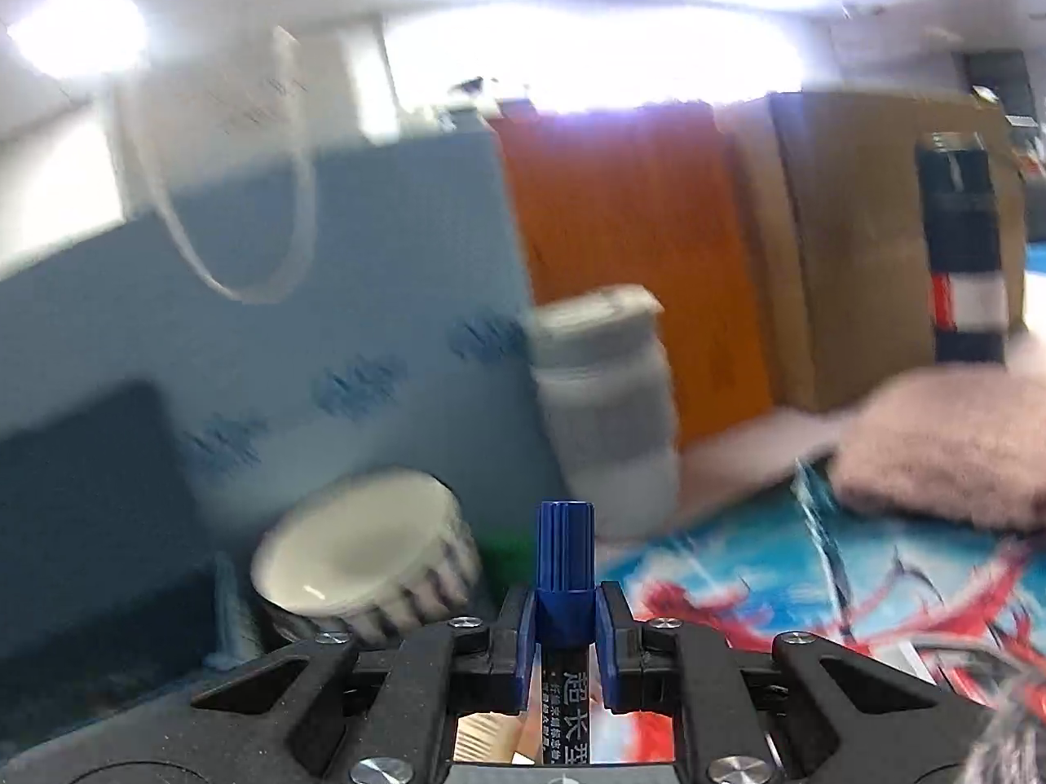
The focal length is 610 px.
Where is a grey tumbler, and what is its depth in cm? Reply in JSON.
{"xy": [611, 416], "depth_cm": 34.7}
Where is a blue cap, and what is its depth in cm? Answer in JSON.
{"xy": [563, 562], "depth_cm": 11.4}
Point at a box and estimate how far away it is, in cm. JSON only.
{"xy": [52, 562], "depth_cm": 23.2}
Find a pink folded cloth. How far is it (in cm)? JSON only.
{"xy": [1014, 464], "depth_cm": 27.2}
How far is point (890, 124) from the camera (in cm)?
42.8
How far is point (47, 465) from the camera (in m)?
0.23
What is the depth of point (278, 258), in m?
0.29
